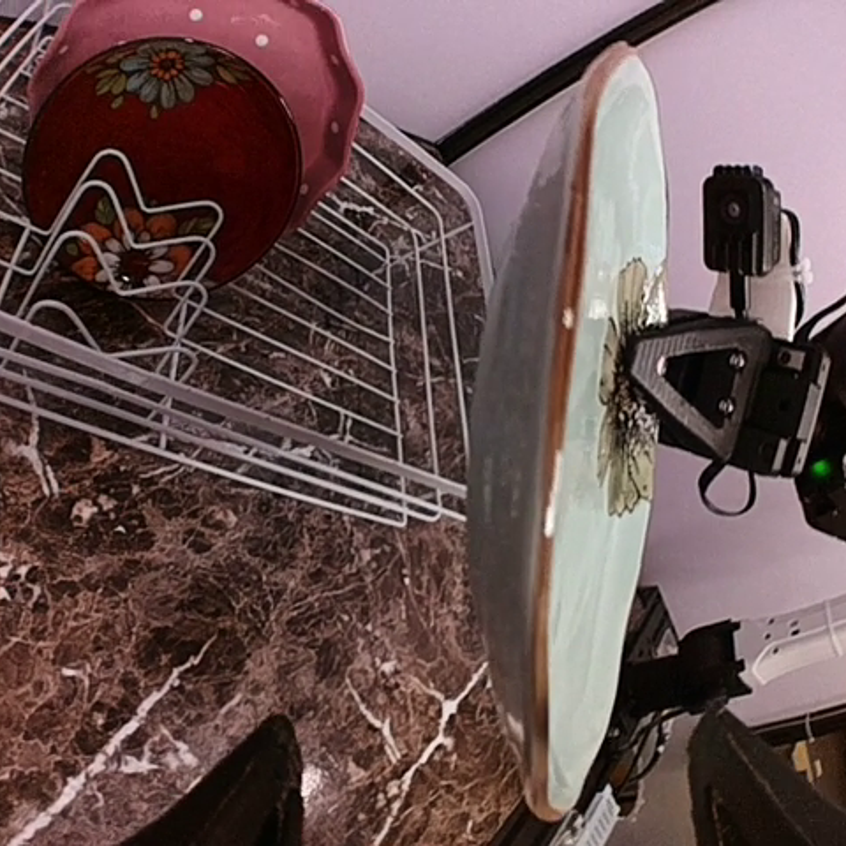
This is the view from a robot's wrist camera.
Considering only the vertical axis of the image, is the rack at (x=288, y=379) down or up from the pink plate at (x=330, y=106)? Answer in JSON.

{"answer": "down"}

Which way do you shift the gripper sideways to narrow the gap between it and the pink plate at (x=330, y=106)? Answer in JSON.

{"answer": "left"}

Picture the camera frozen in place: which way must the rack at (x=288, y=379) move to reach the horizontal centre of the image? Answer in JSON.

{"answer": "right"}

